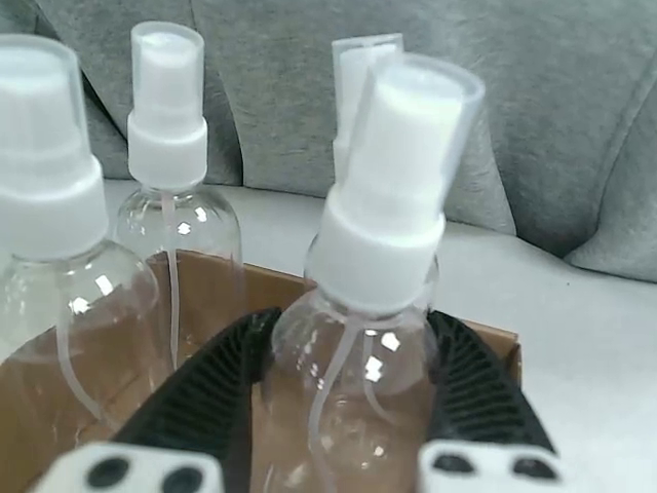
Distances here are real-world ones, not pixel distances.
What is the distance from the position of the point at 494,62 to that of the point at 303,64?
13.0 centimetres

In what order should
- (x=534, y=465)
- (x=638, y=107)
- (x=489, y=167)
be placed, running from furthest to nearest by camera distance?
(x=489, y=167)
(x=638, y=107)
(x=534, y=465)

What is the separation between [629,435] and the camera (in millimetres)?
239

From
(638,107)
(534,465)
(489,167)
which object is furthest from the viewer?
(489,167)

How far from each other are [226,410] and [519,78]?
10.78 inches

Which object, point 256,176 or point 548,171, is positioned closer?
point 548,171

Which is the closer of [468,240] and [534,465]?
[534,465]

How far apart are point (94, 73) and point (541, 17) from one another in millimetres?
323

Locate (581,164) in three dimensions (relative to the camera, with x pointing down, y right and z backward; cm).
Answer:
(-5.5, 16.5, -31.1)

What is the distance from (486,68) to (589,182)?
0.351ft

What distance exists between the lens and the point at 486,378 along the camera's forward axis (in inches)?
3.83

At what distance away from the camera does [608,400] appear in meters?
0.256

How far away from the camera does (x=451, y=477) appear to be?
2.91 inches

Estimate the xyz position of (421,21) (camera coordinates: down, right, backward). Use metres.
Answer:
(-0.137, 0.052, -0.283)

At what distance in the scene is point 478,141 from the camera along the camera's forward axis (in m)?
0.325

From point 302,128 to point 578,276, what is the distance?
9.31 inches

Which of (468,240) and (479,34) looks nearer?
(479,34)

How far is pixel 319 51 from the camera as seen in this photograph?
0.321 metres

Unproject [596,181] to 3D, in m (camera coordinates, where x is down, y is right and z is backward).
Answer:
(-0.044, 0.177, -0.314)

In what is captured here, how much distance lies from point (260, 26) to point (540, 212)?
0.246 m

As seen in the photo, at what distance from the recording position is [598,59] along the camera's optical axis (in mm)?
264

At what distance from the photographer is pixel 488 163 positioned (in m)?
0.341

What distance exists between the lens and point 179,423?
0.085 m
